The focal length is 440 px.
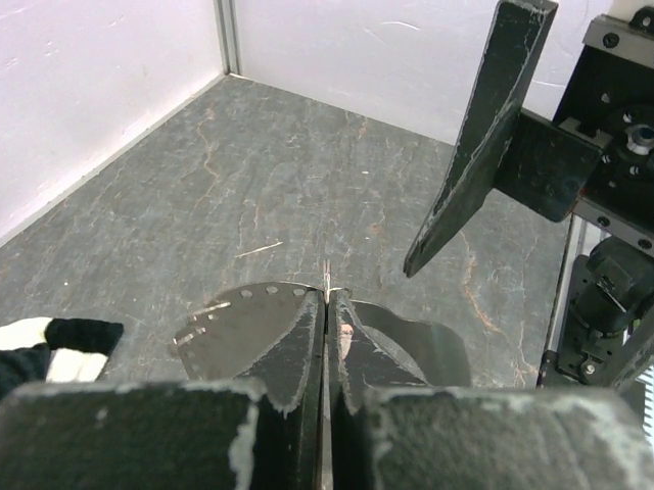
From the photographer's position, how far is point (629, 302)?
0.460 meters

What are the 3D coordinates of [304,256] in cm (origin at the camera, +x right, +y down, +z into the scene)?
(-3.2, 1.6, 61.4)

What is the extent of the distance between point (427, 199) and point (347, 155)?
161mm

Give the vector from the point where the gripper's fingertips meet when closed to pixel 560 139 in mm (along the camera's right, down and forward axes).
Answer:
(105, -67, 47)

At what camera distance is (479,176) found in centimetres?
20.0

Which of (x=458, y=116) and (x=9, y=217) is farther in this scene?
(x=458, y=116)

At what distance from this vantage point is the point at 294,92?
0.921 metres

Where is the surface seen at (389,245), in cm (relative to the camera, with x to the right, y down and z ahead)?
(9.0, 0.1, 63.4)

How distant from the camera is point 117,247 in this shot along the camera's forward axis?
2.009ft

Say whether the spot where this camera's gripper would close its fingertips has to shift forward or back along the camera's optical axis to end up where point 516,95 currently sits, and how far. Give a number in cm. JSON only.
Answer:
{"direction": "forward", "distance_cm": 3.2}

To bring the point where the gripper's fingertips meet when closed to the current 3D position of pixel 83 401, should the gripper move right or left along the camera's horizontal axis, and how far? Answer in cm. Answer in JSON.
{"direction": "left", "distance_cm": 1.8}

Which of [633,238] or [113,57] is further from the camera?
[113,57]

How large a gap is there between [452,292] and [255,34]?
64.2 centimetres

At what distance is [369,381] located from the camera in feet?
0.258

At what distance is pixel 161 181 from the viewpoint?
70.2cm

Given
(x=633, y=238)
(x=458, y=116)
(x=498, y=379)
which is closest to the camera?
(x=633, y=238)

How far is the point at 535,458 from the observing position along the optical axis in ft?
0.098

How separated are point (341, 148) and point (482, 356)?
42.2 cm

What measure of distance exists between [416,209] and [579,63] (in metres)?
0.503

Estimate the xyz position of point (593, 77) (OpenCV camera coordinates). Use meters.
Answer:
(0.111, -0.070, 0.182)

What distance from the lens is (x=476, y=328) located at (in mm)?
552

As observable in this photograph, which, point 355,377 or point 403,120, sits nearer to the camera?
point 355,377

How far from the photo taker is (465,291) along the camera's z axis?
587 millimetres

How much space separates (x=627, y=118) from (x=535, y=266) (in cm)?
47.6

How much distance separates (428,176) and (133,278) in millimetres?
478

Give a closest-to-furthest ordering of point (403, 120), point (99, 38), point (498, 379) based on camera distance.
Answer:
point (498, 379) < point (99, 38) < point (403, 120)

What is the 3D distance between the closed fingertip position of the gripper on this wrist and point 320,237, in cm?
49.0
